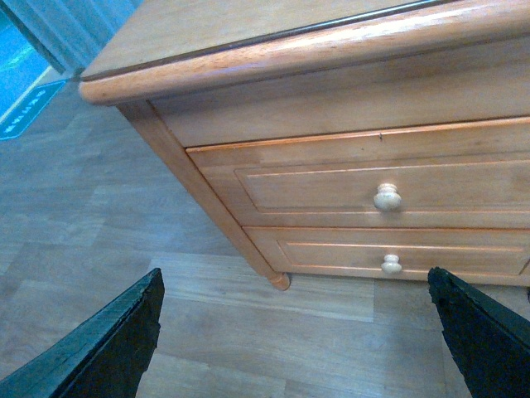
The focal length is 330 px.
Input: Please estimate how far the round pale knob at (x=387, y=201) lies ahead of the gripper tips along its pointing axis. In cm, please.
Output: 18.4cm
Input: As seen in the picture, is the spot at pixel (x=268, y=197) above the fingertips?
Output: yes
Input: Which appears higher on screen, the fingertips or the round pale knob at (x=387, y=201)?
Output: the round pale knob at (x=387, y=201)
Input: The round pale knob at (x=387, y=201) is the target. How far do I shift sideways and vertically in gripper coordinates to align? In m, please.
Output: right 0.102m and down 0.078m
